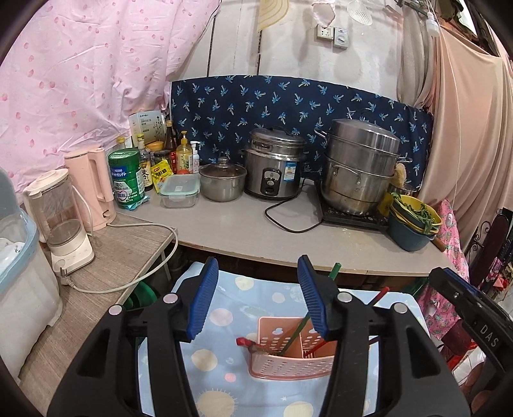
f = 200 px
<question>With the photo rotated by one half turn, is the rice cooker to the right or left of the stacked steel steamer?</question>
<answer>right</answer>
<question>Splitting the photo down the middle, which half would be safe to throw away if the pink kettle is needed, right or left?</question>
<answer>right</answer>
<question>Which way should the pink kettle slide to get closer to the centre of the photo, left or right?</question>
<answer>right</answer>
